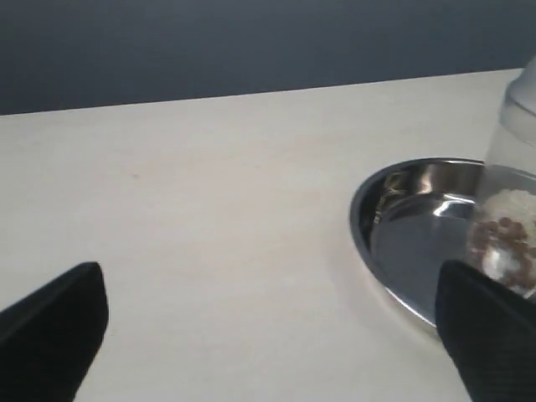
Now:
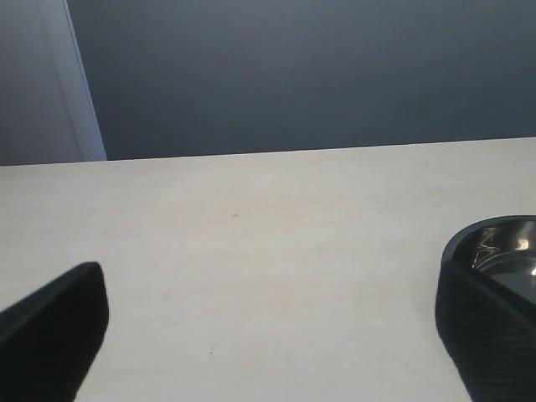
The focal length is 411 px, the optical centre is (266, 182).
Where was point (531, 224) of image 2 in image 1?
[433, 166]
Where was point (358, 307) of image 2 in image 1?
[269, 266]
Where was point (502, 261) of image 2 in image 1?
[407, 205]
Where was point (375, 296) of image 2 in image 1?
[286, 252]
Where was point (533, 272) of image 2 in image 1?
[435, 213]
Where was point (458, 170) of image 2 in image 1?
[366, 114]
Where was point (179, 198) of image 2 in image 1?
[65, 158]
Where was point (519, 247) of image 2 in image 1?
[422, 190]
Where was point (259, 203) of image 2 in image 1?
[161, 159]
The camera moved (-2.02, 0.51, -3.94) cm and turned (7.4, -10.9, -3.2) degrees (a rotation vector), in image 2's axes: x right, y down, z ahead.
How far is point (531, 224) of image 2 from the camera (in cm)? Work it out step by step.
Match in image 1: (433, 166)
Lens distortion: small
Corrected for the turn = (433, 166) rotated by (-7.4, 10.9, 3.2) degrees = (533, 233)
Disparity in y = 233 - 224 = 9 px, too small to triangulate
Depth by eye ≈ 41.1 cm
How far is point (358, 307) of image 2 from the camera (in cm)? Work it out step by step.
Match in image 1: (269, 266)
Lens distortion: small
Corrected for the turn = (269, 266) rotated by (-7.4, 10.9, 3.2) degrees = (343, 328)
Disparity in y = 328 - 307 = 21 px
Pixels from centre = 328 - 182 = 146 px
Depth = (focal length · move down - pixels from centre · move ahead) / disparity = (411 · 0.51 - 146 · (-3.94)) / 21 = (209.61 - (-575.24)) / 21 = 784.85 / 21 = 37.4 cm
